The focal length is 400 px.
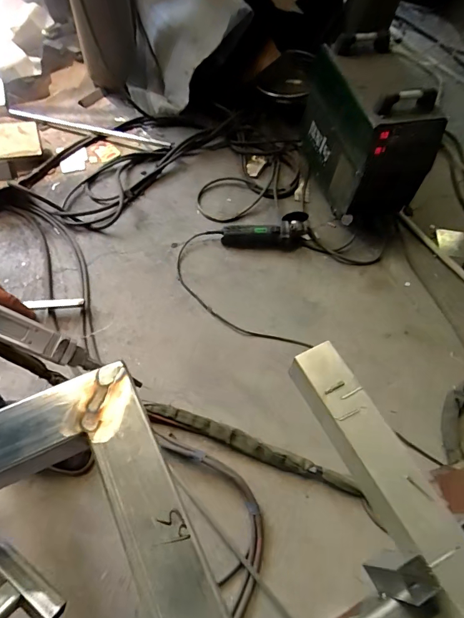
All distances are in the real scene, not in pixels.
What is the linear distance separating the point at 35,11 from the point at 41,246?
123.1 cm

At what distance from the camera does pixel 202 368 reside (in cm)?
114.2

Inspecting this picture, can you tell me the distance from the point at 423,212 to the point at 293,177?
1.684 ft

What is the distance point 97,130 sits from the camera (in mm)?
1597

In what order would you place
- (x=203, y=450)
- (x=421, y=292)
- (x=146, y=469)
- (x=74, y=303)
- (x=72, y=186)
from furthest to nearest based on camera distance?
(x=72, y=186)
(x=421, y=292)
(x=74, y=303)
(x=203, y=450)
(x=146, y=469)

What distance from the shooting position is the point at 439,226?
1556 mm

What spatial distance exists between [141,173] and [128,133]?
21.7cm

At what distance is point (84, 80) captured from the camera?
5.728ft

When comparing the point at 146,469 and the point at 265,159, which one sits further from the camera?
the point at 265,159

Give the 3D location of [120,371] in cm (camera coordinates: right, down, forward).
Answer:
(-9.9, 5.6, 35.6)

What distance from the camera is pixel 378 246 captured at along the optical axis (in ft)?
4.47

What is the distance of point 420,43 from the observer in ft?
7.22

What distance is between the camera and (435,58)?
196.8 cm

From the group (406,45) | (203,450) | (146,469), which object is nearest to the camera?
(146,469)

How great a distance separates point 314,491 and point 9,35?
81.62 inches

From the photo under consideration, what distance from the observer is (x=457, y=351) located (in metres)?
1.20

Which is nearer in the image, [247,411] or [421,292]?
[247,411]

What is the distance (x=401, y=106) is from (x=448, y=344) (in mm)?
695

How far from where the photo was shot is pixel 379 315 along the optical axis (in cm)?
124.4

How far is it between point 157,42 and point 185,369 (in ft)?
4.34

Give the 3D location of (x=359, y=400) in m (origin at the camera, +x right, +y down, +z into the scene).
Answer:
(0.115, 0.083, 0.368)

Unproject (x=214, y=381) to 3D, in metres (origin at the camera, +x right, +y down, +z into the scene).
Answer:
(-0.050, 0.204, 1.131)

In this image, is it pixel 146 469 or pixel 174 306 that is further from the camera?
pixel 174 306
